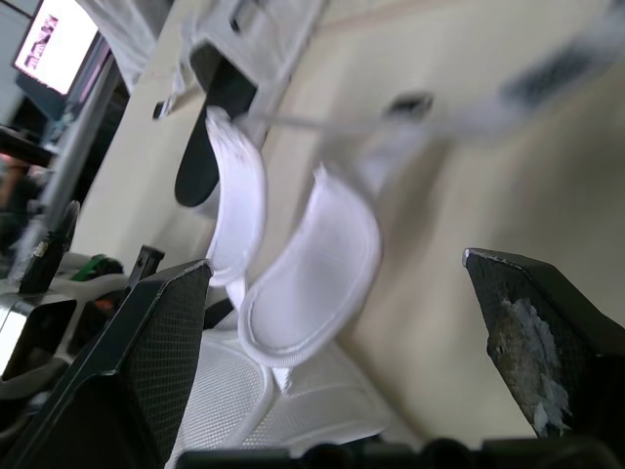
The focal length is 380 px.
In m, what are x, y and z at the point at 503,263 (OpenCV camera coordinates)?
(0.040, 0.006, 0.082)

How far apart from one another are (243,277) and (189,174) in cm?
16.7

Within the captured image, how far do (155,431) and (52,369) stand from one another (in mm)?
173

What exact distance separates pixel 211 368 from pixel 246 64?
0.670ft

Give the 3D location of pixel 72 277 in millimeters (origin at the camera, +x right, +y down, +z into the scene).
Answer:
(-159, 27, 245)

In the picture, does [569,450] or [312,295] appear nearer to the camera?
[569,450]

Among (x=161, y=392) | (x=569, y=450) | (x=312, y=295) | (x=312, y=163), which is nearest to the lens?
(x=569, y=450)

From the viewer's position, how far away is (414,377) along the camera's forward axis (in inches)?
5.65

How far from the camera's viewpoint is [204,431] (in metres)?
0.147

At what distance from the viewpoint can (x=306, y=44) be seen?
27.0 centimetres

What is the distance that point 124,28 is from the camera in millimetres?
816

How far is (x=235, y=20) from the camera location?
25.0cm

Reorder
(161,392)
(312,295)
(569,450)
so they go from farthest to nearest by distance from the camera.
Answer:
(312,295) → (161,392) → (569,450)

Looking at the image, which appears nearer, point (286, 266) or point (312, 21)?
point (286, 266)

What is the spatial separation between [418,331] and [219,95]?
244 mm

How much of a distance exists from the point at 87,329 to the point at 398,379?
0.180 metres

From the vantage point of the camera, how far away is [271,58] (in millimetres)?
271

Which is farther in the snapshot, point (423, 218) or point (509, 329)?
point (423, 218)

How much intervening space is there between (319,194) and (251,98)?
0.167 metres

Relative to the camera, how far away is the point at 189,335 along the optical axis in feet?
0.274

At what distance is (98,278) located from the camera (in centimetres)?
24.5

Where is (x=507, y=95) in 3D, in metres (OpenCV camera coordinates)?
(0.076, -0.057, 0.150)

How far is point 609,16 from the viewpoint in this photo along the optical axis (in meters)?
0.134
